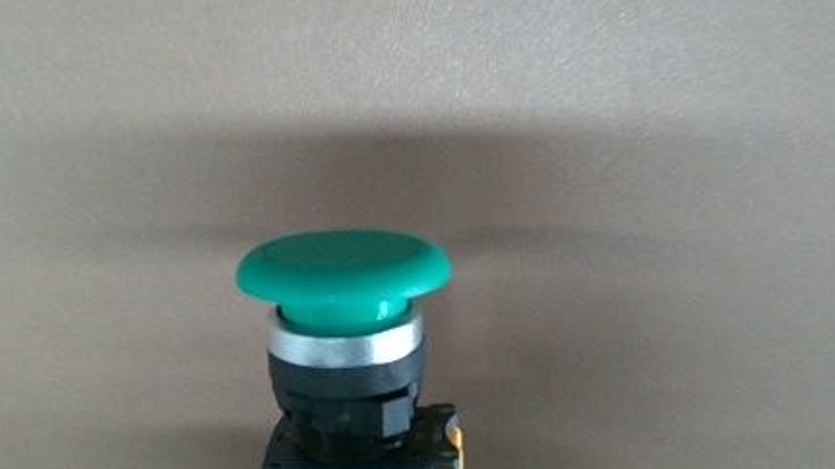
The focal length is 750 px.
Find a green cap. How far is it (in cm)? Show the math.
Position in the image: (338, 283)
Edge pixels: (239, 283), (442, 283)
Size in pixels = 442 − 239 = 203 px
True size ≈ 3.7 cm
Depth = focal length × true size / size in pixels = 750 × 3.7 / 203 = 13.7 cm
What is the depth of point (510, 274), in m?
0.18
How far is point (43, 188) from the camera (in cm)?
19.1
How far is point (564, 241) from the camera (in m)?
0.18
